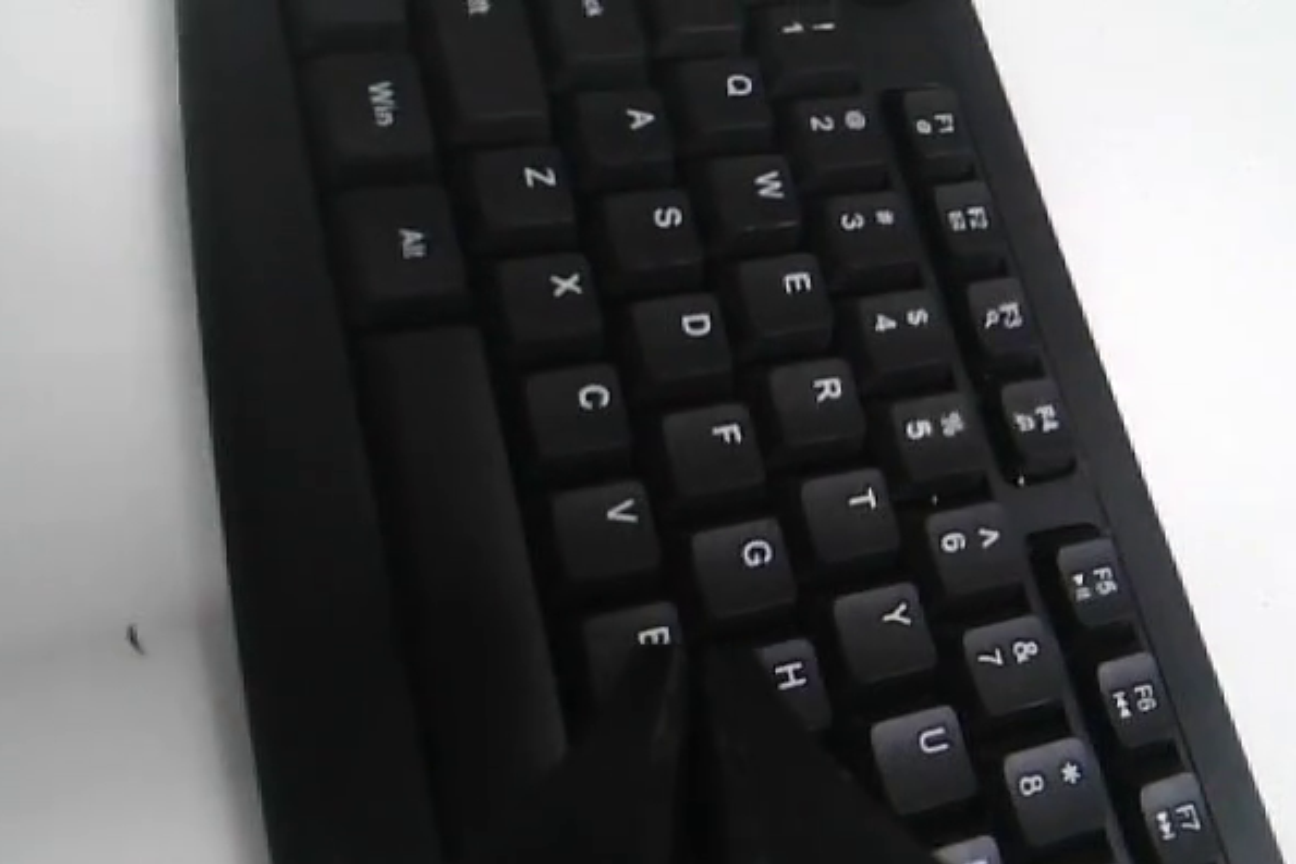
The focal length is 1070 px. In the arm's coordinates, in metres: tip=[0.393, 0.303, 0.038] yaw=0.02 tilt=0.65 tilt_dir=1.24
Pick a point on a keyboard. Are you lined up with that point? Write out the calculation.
Keyboard: pixel (634, 321)
Spot straight below the gripper: (629, 773)
Gap right in the image ~ -0.001 m
Gap up in the image ~ 0.068 m
Image right, in the arm's axes = (cos(yaw), sin(yaw)) = (cos(0.02), sin(0.02)) = (1.000, 0.020)
Image up, in the arm's axes = (-sin(yaw), cos(yaw)) = (-0.020, 1.000)
Move = gap right * image right + gap up * image up = -0.001 * (1.000, 0.020) + 0.068 * (-0.020, 1.000) = (-0.002, 0.068) m
Target = tip + move = (0.393, 0.303) + (-0.002, 0.068) = (0.391, 0.371) m
Distance to move = sqrt((-0.002)**2 + 0.068**2) = 0.068 m
Lined up (within 0.02 m)? 0.068 >= 0.02, so no
